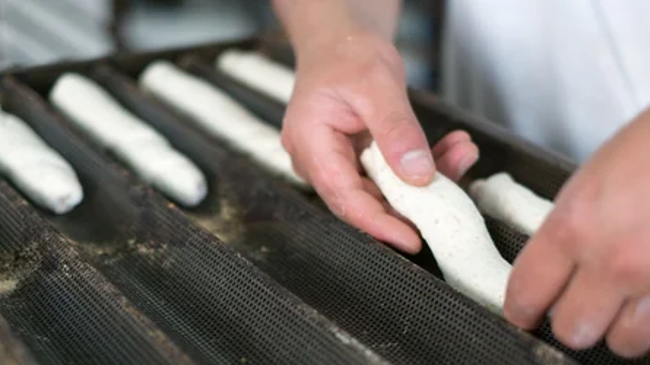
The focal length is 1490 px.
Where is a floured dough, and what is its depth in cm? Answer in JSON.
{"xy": [447, 229], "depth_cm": 93.8}
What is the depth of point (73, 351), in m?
0.865
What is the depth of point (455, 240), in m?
0.933
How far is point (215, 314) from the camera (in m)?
0.907
